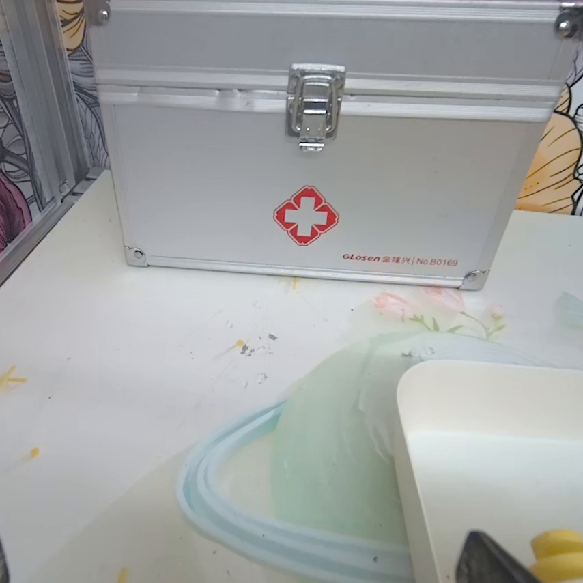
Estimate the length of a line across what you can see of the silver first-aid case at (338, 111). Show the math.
Actual size ≈ 24.4 cm
Edges: (99, 94), (544, 126)
Size in pixels = sqrt((544 - 99)^2 + (126 - 94)^2) = 446 px
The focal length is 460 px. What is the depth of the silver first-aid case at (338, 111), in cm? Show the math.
Distance = focal length * actual size / size in pixels = 460 * 24.4 / 446 = 25.2 cm
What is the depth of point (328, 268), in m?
0.312
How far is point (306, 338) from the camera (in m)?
0.281
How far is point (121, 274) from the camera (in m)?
0.329
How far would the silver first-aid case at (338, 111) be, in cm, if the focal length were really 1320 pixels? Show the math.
Distance = focal length * actual size / size in pixels = 1320 * 24.4 / 446 = 72.2 cm
